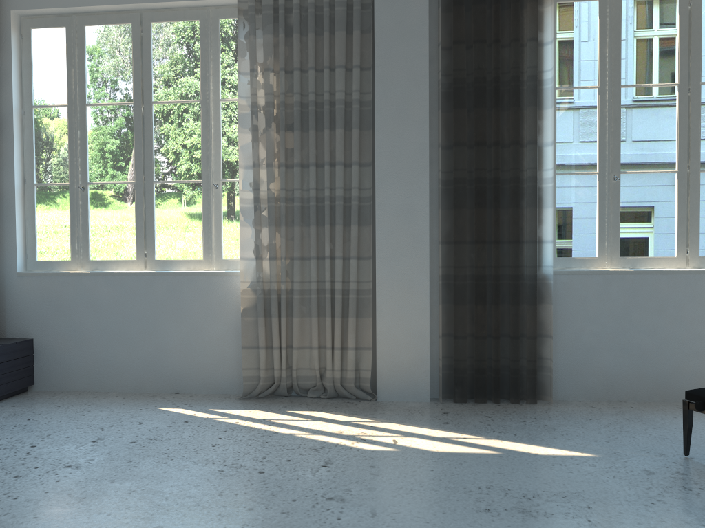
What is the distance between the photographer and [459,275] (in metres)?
4.21

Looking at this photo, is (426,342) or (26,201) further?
(26,201)

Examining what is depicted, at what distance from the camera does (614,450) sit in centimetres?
321

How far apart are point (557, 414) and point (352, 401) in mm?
1378

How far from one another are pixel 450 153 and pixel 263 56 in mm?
1527

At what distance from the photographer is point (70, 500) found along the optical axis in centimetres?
261

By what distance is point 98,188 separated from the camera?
186 inches

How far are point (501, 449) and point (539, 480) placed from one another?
0.44 metres

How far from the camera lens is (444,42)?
4.29 m

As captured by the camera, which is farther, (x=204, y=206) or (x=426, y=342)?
(x=204, y=206)

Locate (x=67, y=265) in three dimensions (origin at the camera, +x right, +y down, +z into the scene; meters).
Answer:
(-2.23, -0.05, 4.77)

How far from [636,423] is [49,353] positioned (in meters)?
4.19

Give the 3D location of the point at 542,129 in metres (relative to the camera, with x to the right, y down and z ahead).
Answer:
(1.32, -0.99, 4.24)

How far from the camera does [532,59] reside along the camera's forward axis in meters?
4.12

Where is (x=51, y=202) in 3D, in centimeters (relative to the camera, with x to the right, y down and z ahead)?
(-235, -54, 477)

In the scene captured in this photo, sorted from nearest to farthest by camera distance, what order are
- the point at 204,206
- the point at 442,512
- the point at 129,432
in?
the point at 442,512
the point at 129,432
the point at 204,206

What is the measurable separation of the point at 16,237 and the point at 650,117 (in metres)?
4.77

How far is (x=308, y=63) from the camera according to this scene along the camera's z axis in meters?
4.38

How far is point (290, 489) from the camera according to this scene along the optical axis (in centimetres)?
271

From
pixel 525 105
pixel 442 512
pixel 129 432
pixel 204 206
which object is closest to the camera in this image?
pixel 442 512

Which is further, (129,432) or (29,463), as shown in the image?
(129,432)

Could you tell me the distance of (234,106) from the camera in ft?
15.1

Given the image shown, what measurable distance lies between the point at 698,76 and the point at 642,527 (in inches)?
129
